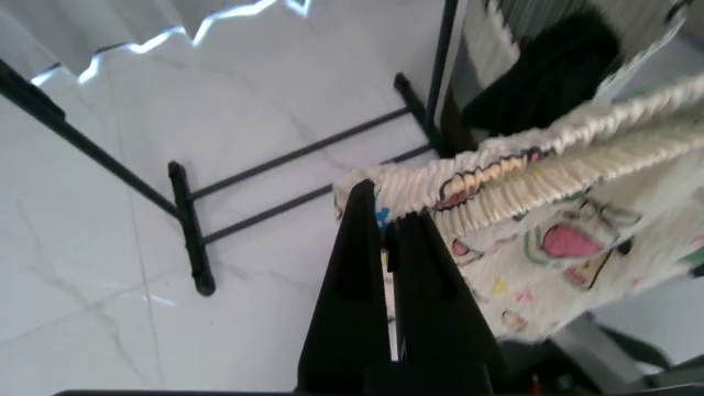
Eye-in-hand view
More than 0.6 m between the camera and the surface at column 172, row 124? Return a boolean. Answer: true
